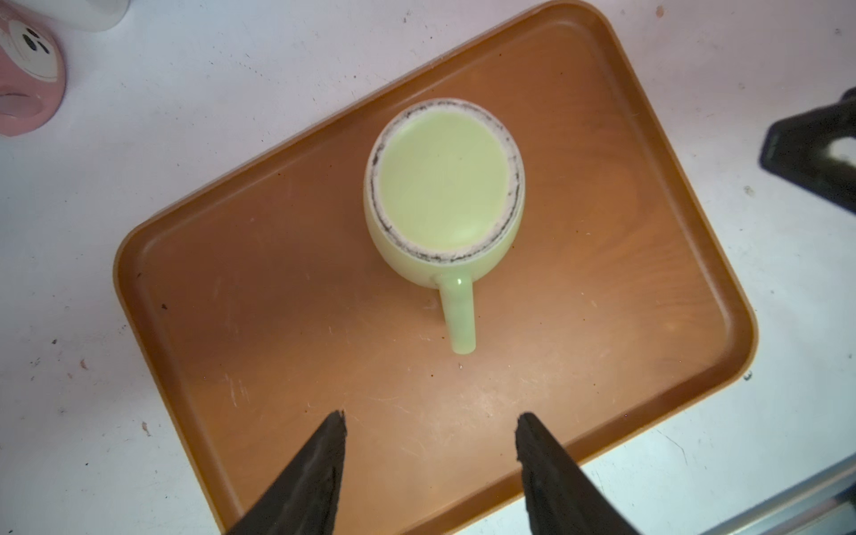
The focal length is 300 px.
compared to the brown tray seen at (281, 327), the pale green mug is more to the right in this shot.
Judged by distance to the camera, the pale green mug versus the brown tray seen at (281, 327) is closer.
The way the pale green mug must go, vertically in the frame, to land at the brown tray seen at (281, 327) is down.
